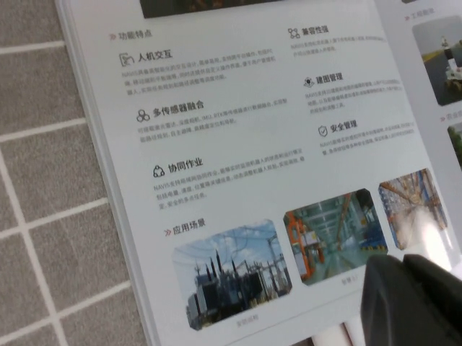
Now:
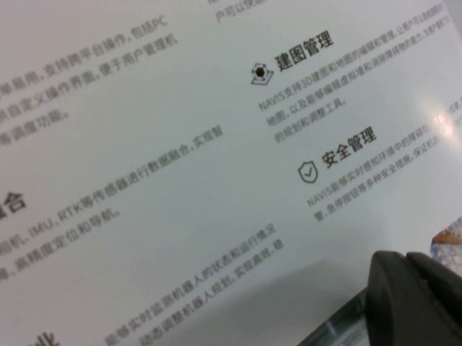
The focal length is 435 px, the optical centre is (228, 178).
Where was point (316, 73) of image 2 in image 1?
[333, 89]
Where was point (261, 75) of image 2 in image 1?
[308, 83]
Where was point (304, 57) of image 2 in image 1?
[329, 80]
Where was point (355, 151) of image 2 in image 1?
[346, 128]
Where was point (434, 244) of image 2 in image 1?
[380, 186]
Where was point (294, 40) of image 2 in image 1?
[325, 72]
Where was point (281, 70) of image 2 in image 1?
[318, 83]
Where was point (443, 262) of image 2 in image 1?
[384, 199]
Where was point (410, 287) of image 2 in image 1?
on the gripper
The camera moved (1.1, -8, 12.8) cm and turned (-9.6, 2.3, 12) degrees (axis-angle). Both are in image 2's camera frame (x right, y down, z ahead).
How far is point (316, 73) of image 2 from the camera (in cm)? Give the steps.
Same point in image 1: (333, 89)
Lens distortion: small
Corrected for the turn = (333, 89) rotated by (9.6, -2.3, -12) degrees = (290, -8)
Shift in y = -8 - 73 = -81 px
Pixels from centre = -8 - 178 = -186 px
Depth = (focal length * move down - pixels from centre * move ahead) / shift = (435 * (-8) - (-186) * 12.8) / (-81) = (-3480 - (-2380.8)) / (-81) = -1099.2 / (-81) = 13.6 cm
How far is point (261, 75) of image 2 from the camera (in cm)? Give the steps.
Same point in image 1: (308, 83)
Lens distortion: small
Corrected for the turn = (308, 83) rotated by (9.6, -2.3, -12) degrees = (264, -10)
Shift in y = -10 - 75 = -85 px
Pixels from centre = -10 - 178 = -188 px
Depth = (focal length * move down - pixels from centre * move ahead) / shift = (435 * (-8) - (-188) * 12.8) / (-85) = (-3480 - (-2406.4)) / (-85) = -1073.6 / (-85) = 12.6 cm
